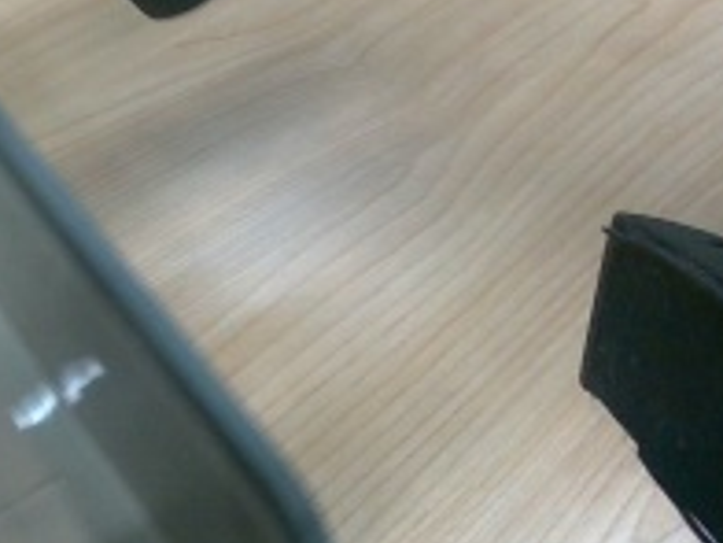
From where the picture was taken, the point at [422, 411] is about 0.249 m away.
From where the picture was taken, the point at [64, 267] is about 0.158 m away.
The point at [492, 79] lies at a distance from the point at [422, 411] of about 0.148 m.
